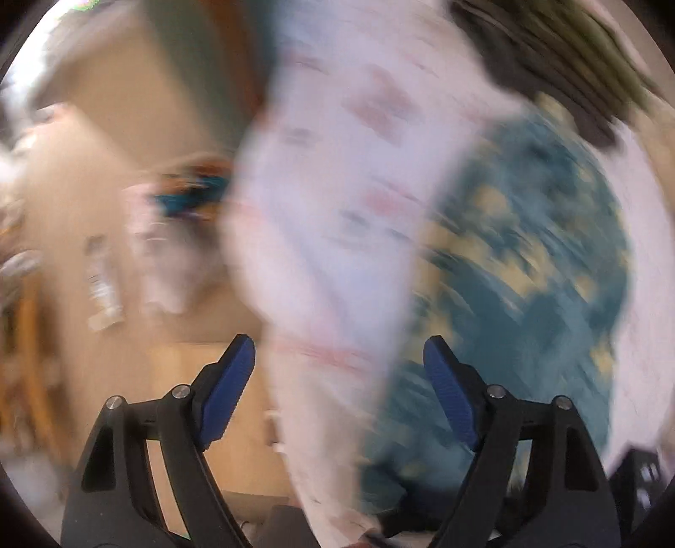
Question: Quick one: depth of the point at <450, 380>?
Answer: 3.2 in

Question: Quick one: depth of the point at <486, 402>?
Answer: 2.6 in

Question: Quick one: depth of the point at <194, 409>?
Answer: 2.5 in

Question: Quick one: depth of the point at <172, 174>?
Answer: 19.9 in

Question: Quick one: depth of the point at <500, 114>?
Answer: 6.4 in

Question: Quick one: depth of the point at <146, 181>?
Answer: 20.9 in

